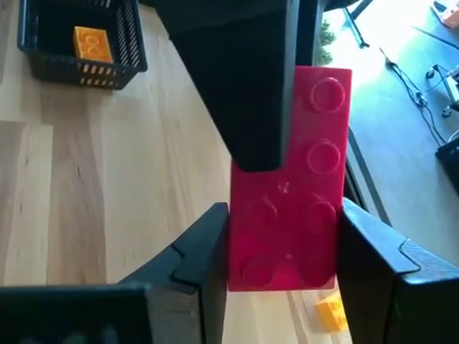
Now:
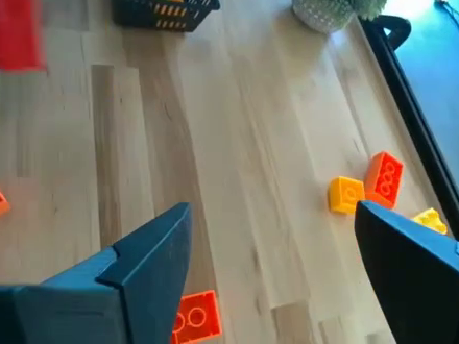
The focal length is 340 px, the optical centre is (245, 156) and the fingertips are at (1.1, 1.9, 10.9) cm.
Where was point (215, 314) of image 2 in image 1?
out of view
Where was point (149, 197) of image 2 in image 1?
[42, 272]
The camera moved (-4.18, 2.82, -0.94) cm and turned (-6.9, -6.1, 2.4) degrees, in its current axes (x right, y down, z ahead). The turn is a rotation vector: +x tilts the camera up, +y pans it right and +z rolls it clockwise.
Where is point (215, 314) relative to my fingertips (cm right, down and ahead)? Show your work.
Same point in image 1: out of view, so can't triangulate
Estimated depth: about 25.3 cm
Right of the camera = (x - centre x) * depth / focal length = (215 - 245) * 25.3 / 340 = -2.2 cm
Down from the camera = (y - centre y) * depth / focal length = (314 - 156) * 25.3 / 340 = 11.8 cm
Offset = (right, down, depth) - fingertips = (-2.2, 11.8, 25.3) - (1.1, 1.9, 10.9) = (-3.3, 9.9, 14.4) cm
Between the fingers? no
